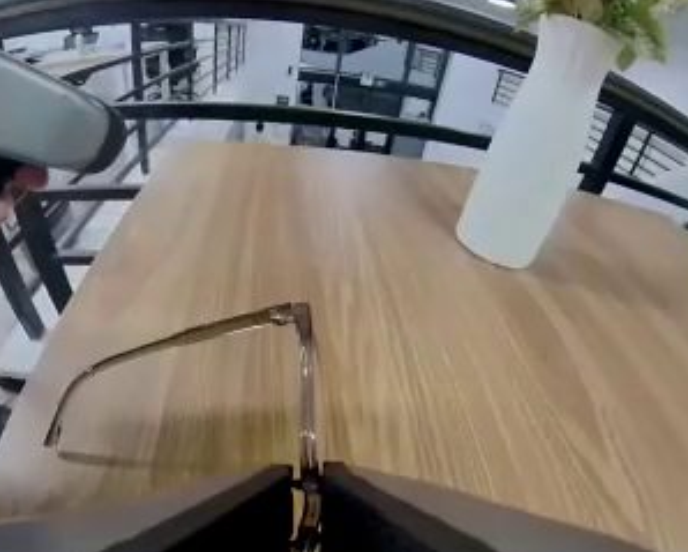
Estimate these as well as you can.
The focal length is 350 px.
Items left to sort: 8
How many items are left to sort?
8 items
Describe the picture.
A gripper is at a pair of glasses over a wood-grain tabletop, with a white vase of flowers farther back and dark railings behind.
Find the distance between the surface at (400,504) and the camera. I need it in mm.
79
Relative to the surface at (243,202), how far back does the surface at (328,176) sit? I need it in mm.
91
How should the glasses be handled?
Grip the thin frame gently so that it doesn't bend, and avoid touching the lenses.
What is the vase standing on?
The vase is standing on a wooden tabletop.
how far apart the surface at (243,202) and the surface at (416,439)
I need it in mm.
286
